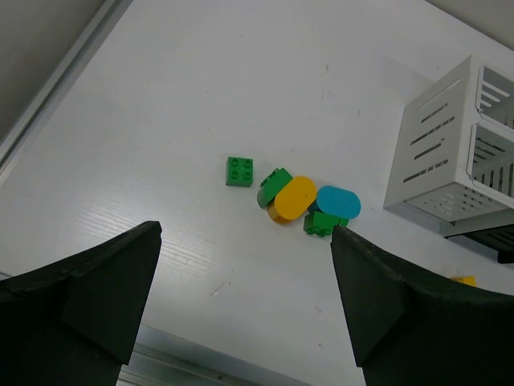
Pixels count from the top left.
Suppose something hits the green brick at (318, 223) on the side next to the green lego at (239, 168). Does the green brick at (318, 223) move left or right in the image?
right
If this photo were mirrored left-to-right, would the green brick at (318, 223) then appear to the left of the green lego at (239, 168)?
yes
